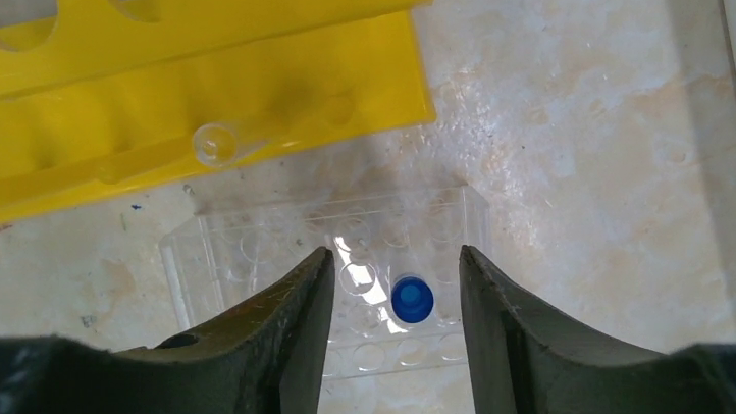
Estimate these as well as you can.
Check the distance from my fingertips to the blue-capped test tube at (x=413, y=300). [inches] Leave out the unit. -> 0.9
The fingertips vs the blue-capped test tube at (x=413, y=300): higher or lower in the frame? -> higher
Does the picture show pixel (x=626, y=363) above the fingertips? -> no
